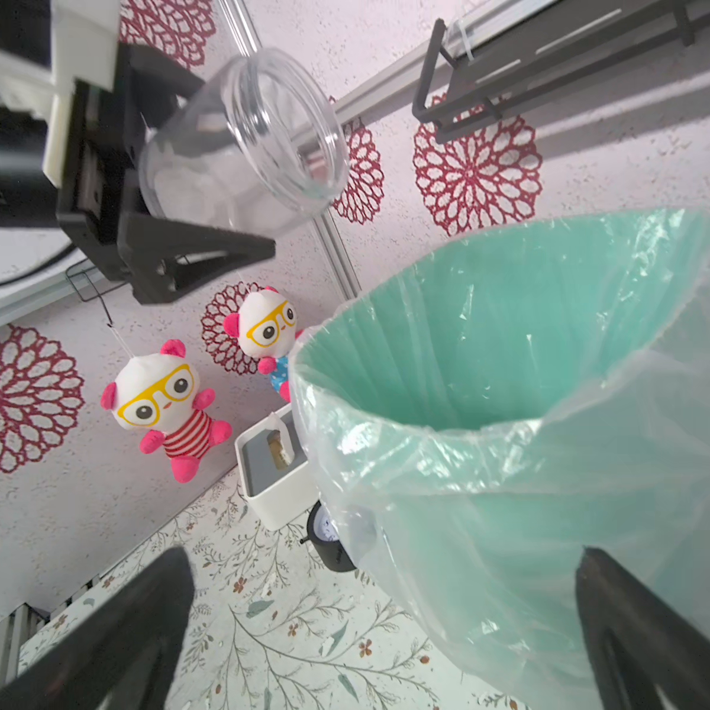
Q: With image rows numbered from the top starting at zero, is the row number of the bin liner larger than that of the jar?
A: Yes.
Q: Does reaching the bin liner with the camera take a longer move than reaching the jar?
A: No.
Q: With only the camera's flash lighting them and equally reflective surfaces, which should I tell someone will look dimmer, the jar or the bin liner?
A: The jar.
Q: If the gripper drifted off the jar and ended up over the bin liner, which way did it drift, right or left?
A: Right.
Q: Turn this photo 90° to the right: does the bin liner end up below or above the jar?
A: Below.
